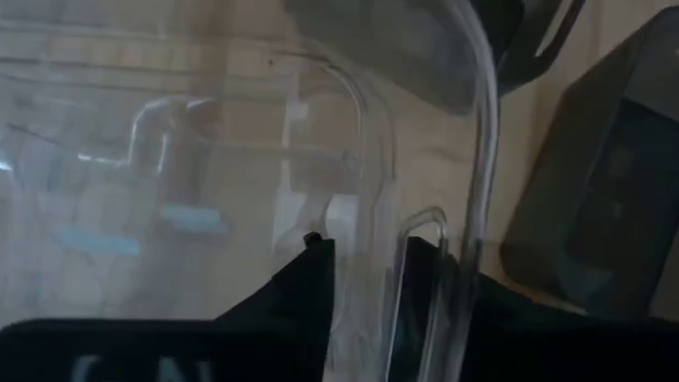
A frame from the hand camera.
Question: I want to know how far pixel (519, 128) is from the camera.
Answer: 0.276 m.

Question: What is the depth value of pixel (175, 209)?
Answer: 0.260 m.

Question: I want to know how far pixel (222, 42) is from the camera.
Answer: 0.270 m.

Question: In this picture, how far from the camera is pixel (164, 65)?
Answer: 0.265 m.

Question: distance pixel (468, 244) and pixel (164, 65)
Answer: 0.263 m.

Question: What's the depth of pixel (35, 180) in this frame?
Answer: 0.256 m.

